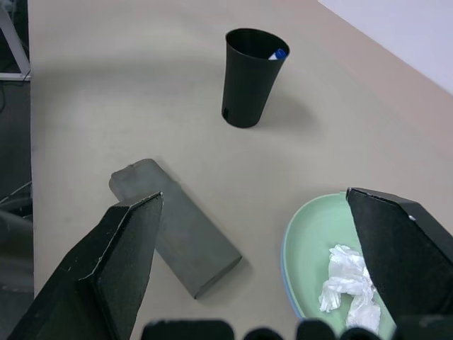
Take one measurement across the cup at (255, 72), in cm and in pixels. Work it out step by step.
Physical size ≈ 12.8 cm
Edges: (253, 125), (258, 30)
Size in pixels = √((258 - 253)² + (125 - 30)²) = 95 px
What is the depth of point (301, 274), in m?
0.265
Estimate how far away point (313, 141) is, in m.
0.416
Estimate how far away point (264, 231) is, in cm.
30.3
